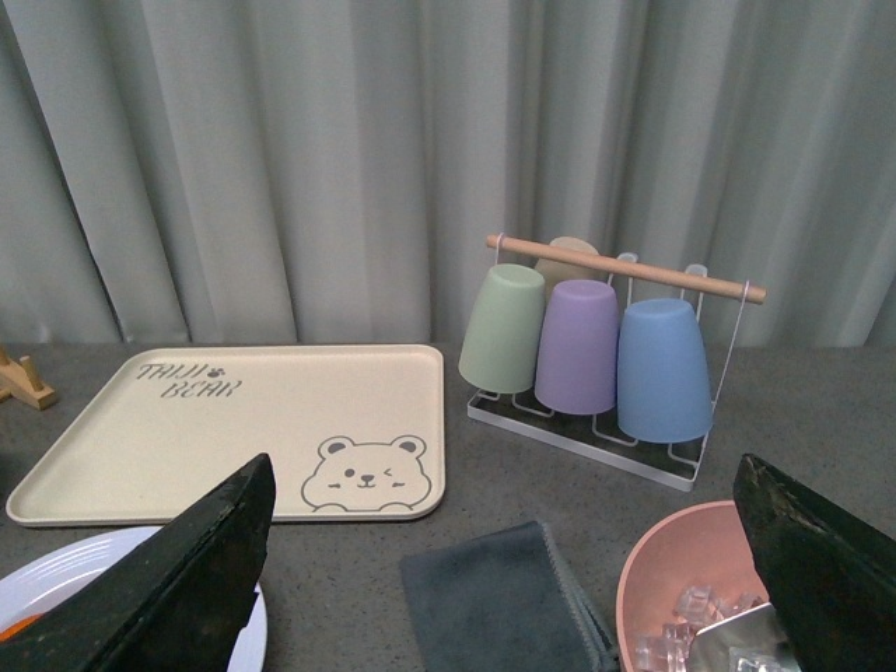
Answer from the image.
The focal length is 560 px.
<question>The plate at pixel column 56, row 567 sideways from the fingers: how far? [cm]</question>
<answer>Best guess: 29.4 cm to the left.</answer>
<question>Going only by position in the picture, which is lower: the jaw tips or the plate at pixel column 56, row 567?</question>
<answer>The plate at pixel column 56, row 567 is lower in the picture.</answer>
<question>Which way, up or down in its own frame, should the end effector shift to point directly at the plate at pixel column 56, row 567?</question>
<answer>It's down in the gripper's frame.</answer>
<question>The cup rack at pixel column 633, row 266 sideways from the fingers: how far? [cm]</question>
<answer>Best guess: 15.6 cm to the right.</answer>
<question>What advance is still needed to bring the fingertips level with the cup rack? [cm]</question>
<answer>39.1 cm ahead.</answer>
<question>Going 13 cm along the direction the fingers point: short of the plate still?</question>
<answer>Yes.</answer>
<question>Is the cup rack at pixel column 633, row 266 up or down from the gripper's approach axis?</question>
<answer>It's down in the gripper's frame.</answer>
